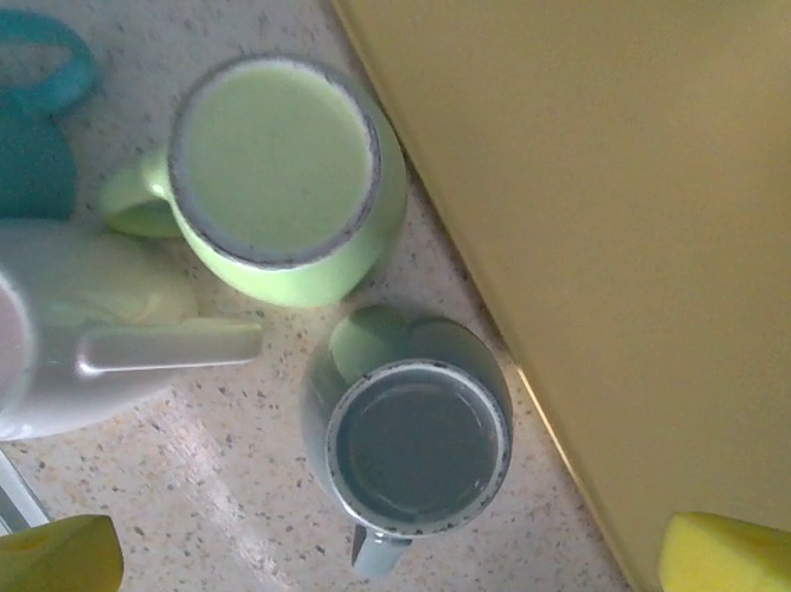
- Quick one: lateral offset from the jaws to the glossy grey mug at x=417, y=445? Use cm. Reply in plain English.
- Lining my fingers up with the glossy grey mug at x=417, y=445 takes a sideways move of 0.9 cm right.
- tcp to the glossy grey mug at x=417, y=445 along the approach axis, how far
Use cm. Reply in plain English.
- Counting only the direction the gripper points, the glossy grey mug at x=417, y=445 is ahead of the jaw tips by 5.7 cm.
- Could you tell me the side and height adjustment to line the gripper up with the smooth yellow tray at x=629, y=209? Use cm. Reply in plain English.
- Pointing the fingers straight at the smooth yellow tray at x=629, y=209 calls for a shift of 11.2 cm right and 1.6 cm up.
- How far away along the pointing direction is the smooth yellow tray at x=629, y=209 from the gripper fingertips? Use cm. Reply in plain English.
- Projected onto the approach axis, the distance from the fingertips to the smooth yellow tray at x=629, y=209 comes to 18.1 cm.
